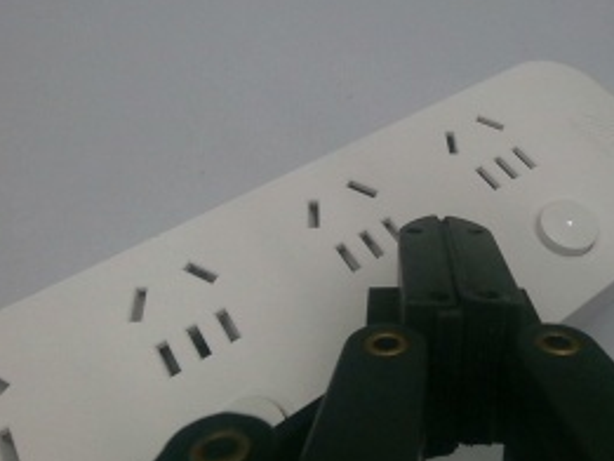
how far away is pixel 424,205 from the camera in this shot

12.2 centimetres.

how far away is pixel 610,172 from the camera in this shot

12.4 centimetres.

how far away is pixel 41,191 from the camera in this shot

17.2 centimetres.

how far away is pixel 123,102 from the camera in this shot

19.2 centimetres.

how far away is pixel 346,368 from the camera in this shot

6.7 centimetres.

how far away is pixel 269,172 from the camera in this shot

17.1 centimetres.

